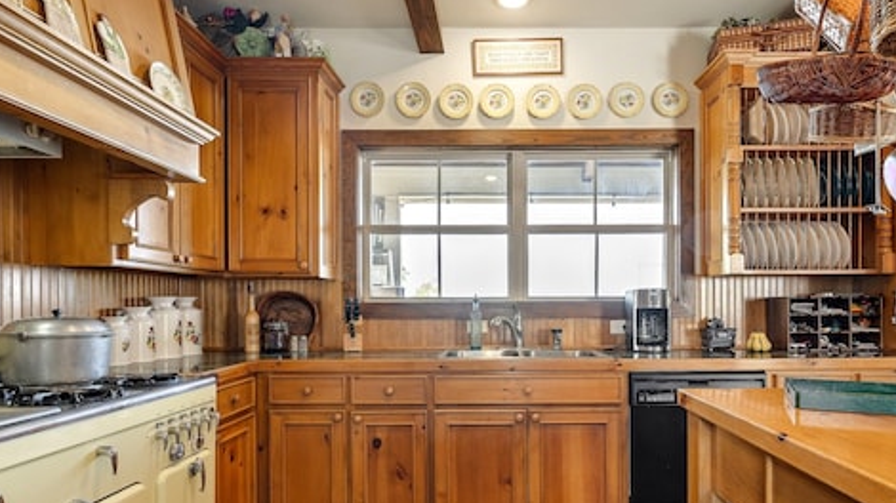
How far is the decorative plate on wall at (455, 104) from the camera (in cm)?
336.3
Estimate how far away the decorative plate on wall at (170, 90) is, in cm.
216.9
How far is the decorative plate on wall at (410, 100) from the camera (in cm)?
336.9
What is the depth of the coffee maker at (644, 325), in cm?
316.6
